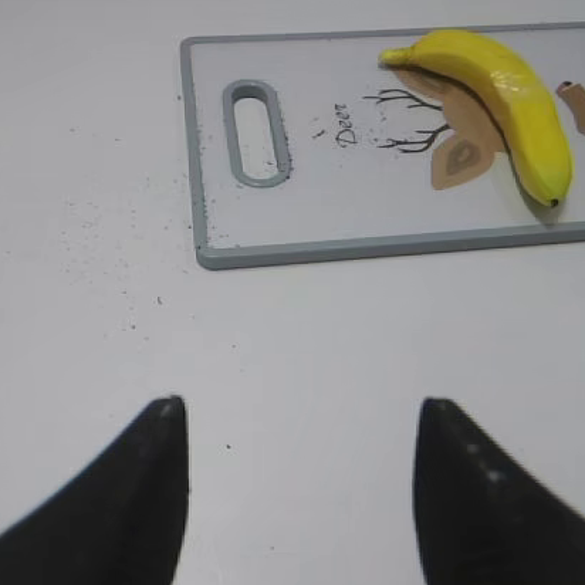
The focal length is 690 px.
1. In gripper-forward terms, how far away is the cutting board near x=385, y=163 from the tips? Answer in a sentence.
The along-axis distance from the fingertips to the cutting board near x=385, y=163 works out to 36.4 cm.
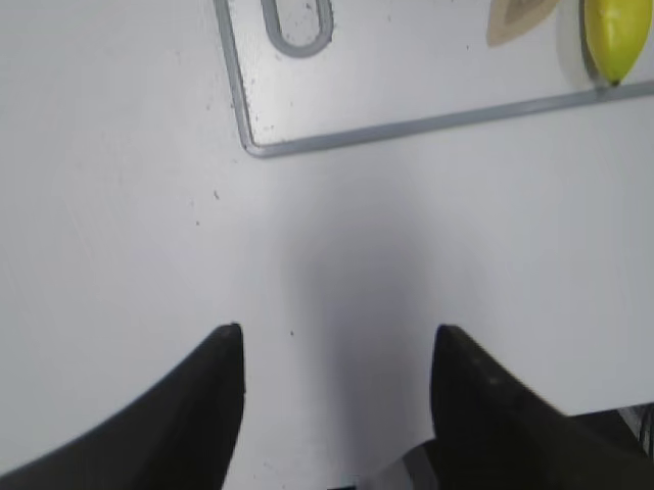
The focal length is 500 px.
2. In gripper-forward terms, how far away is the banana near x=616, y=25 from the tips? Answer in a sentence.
The along-axis distance from the fingertips to the banana near x=616, y=25 works out to 19.4 cm.
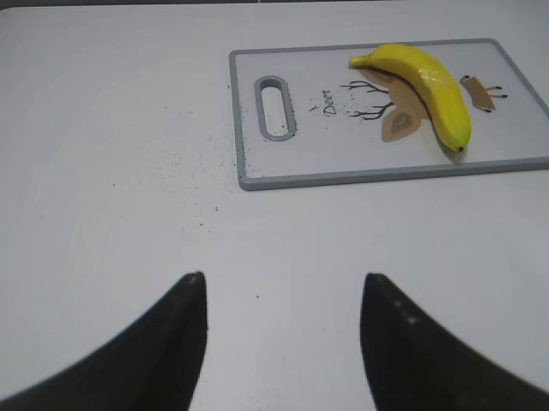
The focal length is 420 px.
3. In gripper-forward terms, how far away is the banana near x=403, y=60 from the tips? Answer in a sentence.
The along-axis distance from the fingertips to the banana near x=403, y=60 works out to 40.7 cm.
